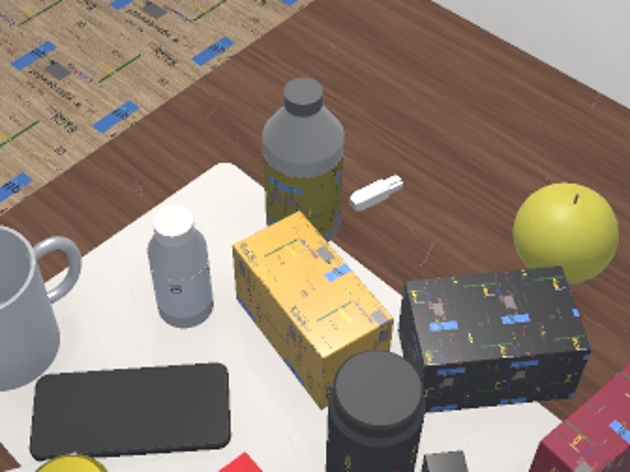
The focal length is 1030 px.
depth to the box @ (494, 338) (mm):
747
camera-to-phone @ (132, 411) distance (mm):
775
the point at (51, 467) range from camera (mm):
609
